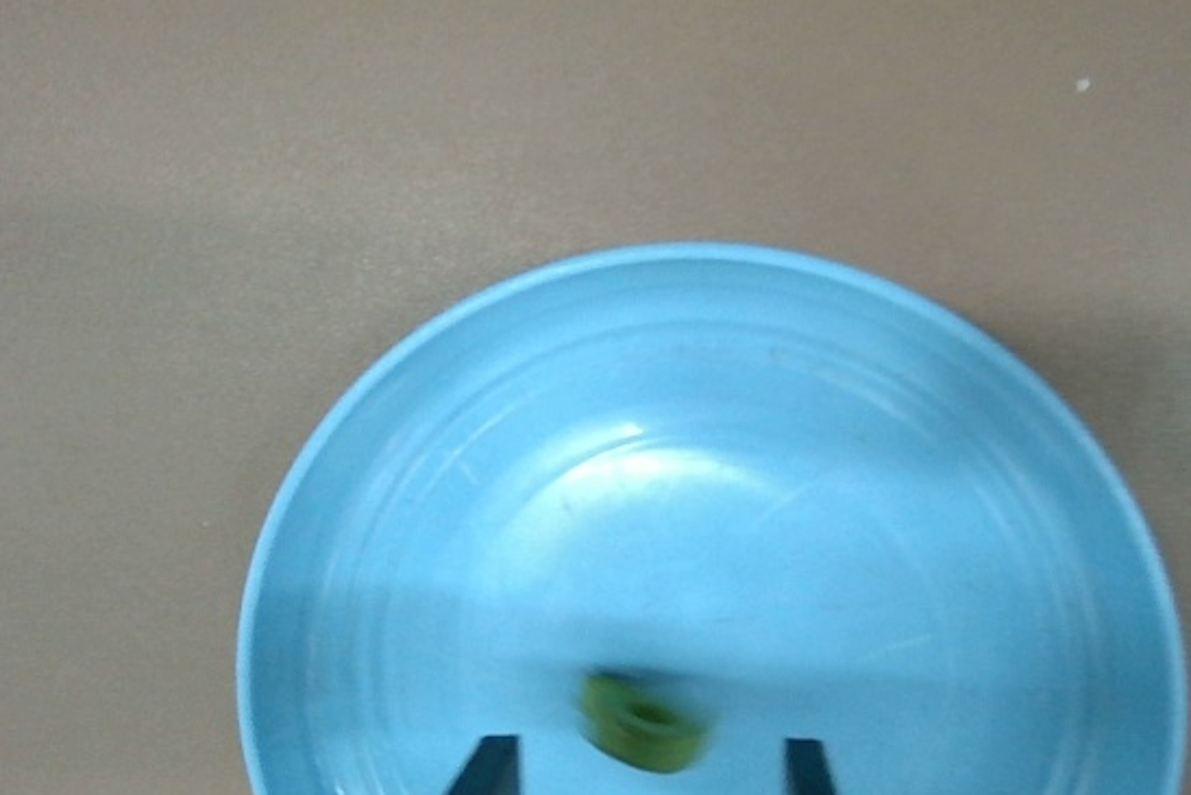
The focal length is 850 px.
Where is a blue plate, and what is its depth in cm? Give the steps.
Position in the image: (872, 506)
Opposite edges: (241, 728), (1145, 519)
Size in pixels = sqrt((1145 - 241)**2 + (728 - 519)**2) = 928 px
Actual size ~ 19.2 cm
Depth = focal length * actual size / size in pixels = 850 * 19.2 / 928 = 17.6 cm
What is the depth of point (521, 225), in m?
0.188
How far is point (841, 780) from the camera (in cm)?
20.1
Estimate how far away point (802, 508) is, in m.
0.191
